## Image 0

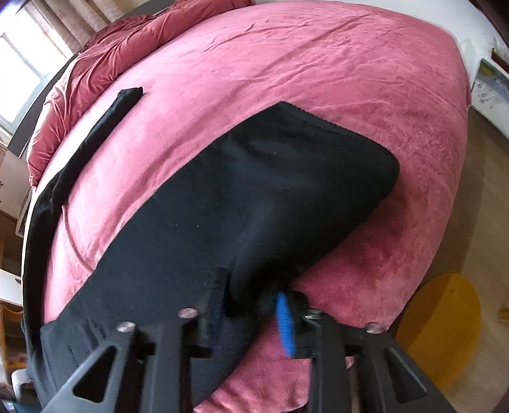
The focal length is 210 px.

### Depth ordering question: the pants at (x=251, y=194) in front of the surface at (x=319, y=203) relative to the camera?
no

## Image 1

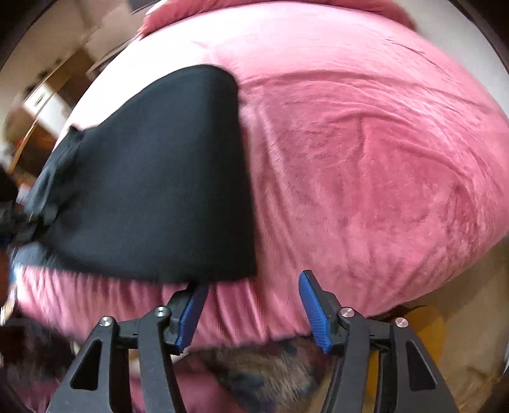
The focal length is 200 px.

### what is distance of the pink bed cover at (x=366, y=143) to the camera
about 0.136 m

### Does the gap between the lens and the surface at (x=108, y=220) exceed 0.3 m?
no

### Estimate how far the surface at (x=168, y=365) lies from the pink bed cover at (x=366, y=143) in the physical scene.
about 0.190 m

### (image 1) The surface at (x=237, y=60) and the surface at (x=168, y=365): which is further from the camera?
the surface at (x=237, y=60)

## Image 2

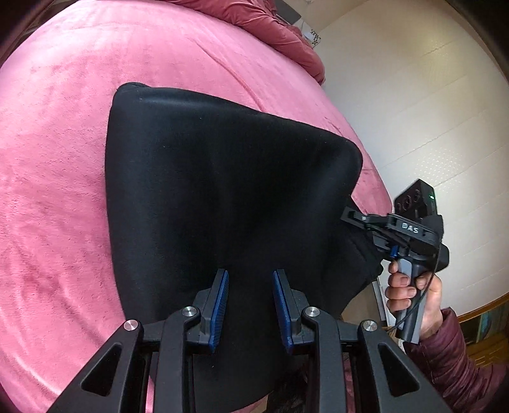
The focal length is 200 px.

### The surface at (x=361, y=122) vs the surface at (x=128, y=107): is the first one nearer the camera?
no

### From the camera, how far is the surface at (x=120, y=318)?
about 0.124 m

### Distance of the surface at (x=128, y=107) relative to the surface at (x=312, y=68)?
about 1.553 m

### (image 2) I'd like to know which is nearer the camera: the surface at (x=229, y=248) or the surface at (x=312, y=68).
the surface at (x=229, y=248)

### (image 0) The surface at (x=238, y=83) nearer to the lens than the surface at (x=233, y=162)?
no

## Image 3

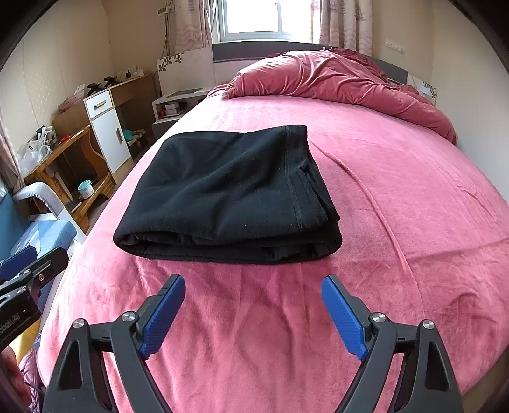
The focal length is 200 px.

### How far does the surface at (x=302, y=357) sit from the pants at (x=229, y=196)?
about 0.193 m

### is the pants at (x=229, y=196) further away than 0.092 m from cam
yes

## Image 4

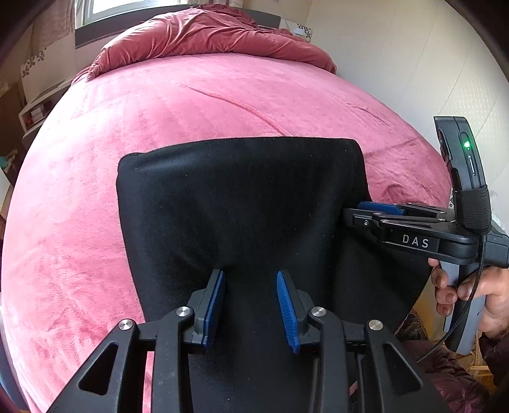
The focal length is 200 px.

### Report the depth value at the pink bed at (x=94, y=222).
about 0.181 m

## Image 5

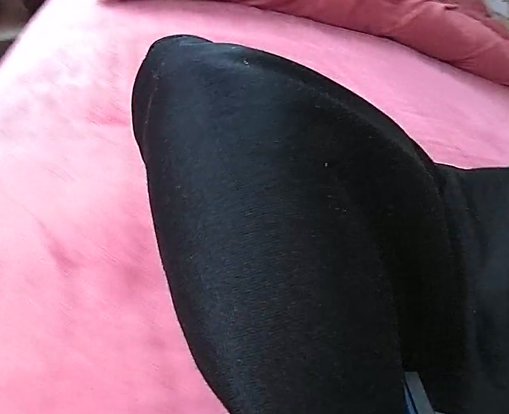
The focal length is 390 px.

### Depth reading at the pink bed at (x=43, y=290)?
about 0.252 m

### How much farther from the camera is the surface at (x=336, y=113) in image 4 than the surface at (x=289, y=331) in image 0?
0.393 m

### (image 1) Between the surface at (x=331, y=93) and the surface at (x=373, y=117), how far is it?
about 0.048 m

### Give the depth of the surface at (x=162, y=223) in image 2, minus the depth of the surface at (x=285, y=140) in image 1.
-0.023 m

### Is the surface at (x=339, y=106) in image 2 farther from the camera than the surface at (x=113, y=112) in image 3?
yes

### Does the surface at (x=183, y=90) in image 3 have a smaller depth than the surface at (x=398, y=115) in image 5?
no

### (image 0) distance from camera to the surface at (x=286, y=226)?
about 0.118 m

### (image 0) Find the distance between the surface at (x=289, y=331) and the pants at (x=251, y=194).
about 0.095 m

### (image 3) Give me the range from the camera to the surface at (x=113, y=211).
about 0.344 m

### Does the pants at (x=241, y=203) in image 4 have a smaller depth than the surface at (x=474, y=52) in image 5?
yes

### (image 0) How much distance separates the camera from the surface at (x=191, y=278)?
about 0.133 m

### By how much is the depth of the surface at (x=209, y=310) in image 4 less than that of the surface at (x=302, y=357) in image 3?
0.082 m

